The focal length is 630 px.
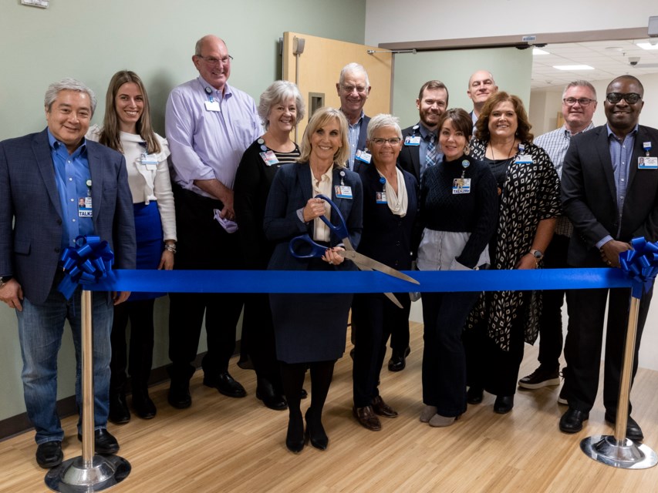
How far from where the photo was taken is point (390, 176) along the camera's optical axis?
318 centimetres

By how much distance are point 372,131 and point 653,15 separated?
2327 millimetres

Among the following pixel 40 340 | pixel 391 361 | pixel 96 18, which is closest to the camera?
pixel 40 340

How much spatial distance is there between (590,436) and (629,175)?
4.48ft

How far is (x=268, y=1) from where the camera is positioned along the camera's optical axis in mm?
4425

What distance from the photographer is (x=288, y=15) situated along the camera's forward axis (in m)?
4.64

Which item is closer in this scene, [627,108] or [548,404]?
[627,108]

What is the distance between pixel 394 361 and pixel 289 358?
1528mm

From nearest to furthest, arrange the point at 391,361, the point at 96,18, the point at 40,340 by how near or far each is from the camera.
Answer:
the point at 40,340
the point at 96,18
the point at 391,361

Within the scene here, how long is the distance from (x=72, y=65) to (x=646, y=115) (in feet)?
34.9

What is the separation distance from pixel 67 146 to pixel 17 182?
0.26m

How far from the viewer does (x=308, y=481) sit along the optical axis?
9.05 feet

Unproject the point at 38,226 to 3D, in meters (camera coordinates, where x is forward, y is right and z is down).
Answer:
(2.65, -1.22, -0.09)

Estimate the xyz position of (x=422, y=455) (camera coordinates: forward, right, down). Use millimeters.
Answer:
(3026, 451, 1011)

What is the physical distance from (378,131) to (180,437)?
6.01 ft

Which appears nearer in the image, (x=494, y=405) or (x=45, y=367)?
(x=45, y=367)

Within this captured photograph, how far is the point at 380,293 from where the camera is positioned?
10.7ft

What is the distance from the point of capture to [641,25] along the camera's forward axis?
164 inches

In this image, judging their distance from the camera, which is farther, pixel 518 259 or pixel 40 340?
pixel 518 259

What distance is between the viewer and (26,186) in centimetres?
263

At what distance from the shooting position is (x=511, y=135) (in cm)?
330

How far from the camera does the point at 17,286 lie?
2663 millimetres

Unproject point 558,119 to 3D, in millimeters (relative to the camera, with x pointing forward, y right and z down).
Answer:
(10809, 3959, -2206)
